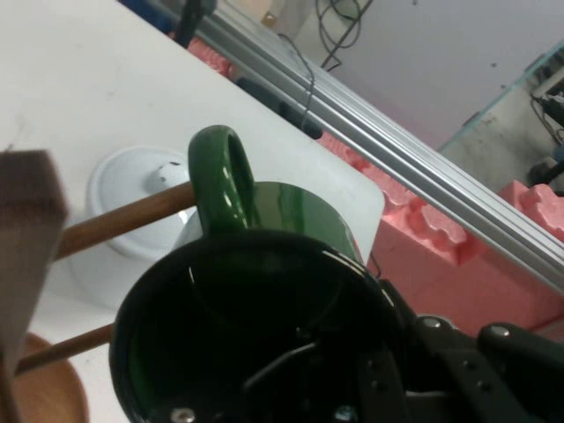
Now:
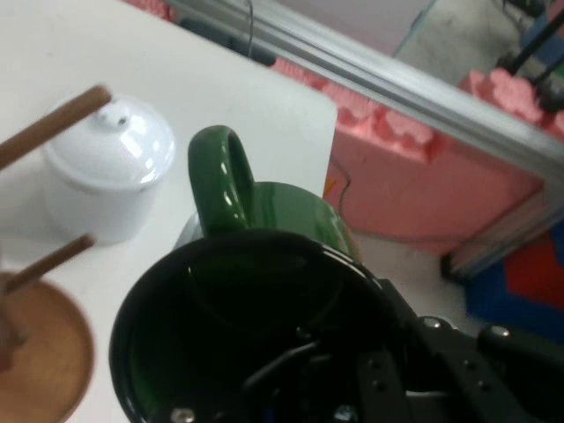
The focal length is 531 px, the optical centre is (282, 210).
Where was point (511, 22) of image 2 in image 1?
[549, 132]
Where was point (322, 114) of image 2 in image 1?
[366, 201]
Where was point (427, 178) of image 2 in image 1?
[453, 279]
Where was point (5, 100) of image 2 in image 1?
[51, 132]
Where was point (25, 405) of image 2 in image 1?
out of view
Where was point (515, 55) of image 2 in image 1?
[549, 167]
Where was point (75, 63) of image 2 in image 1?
[130, 106]
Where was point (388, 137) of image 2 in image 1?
[420, 231]
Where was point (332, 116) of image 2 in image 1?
[377, 205]
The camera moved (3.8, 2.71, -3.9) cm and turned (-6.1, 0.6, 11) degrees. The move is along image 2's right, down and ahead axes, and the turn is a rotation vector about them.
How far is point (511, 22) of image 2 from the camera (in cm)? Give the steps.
In image 1: (549, 132)
Lens distortion: small
Without the rotation = (549, 132) rotated by (6.1, -0.6, -11) degrees = (523, 23)
Disparity in x = 523 - 511 = 12 px
Pixels from centre = 523 - 282 = 241 px
Depth = (focal length * move right - pixels from centre * move ahead) / disparity = (531 * 3.8 - 241 * (-3.9)) / 12 = (2017.8 - (-939.9)) / 12 = 2957.7 / 12 = 246.5 cm
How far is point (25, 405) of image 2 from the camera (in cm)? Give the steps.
In image 1: out of view, so can't triangulate
Depth by eye ≈ 40.8 cm
